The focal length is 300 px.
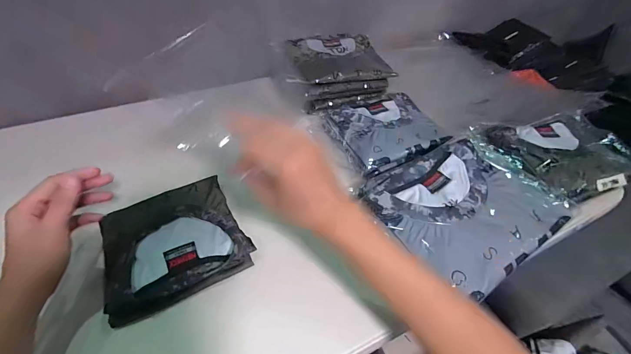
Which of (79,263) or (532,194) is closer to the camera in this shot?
(79,263)

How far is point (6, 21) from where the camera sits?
1.835 feet

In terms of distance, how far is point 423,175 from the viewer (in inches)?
18.67

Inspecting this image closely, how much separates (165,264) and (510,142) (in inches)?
22.60

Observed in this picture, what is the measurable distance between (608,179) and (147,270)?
26.50 inches

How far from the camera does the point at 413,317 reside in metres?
0.31

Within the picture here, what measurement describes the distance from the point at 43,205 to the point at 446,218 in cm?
48.0

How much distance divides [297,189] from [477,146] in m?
0.38

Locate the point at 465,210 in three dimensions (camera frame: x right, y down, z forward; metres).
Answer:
(0.213, 0.047, 0.427)

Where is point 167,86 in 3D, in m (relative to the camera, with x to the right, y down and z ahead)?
(-0.518, -0.315, 1.052)

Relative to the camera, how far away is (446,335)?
0.969 feet

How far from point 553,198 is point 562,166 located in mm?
67

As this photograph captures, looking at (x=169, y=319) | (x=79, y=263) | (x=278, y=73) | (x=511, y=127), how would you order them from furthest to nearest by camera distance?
(x=278, y=73) → (x=511, y=127) → (x=79, y=263) → (x=169, y=319)

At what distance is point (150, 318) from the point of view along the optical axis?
36.5 centimetres

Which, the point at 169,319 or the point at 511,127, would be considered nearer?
the point at 169,319

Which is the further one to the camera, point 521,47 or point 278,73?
point 521,47

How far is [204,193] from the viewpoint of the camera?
18.04 inches

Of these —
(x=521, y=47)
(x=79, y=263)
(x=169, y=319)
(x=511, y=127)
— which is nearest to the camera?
(x=169, y=319)

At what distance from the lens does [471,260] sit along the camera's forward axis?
388mm

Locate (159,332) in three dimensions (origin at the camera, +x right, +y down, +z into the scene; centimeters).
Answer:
(-19.1, 19.0, 36.7)

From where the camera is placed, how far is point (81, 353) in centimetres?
33.4

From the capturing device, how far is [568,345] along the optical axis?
0.77 metres

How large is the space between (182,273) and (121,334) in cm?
9.1
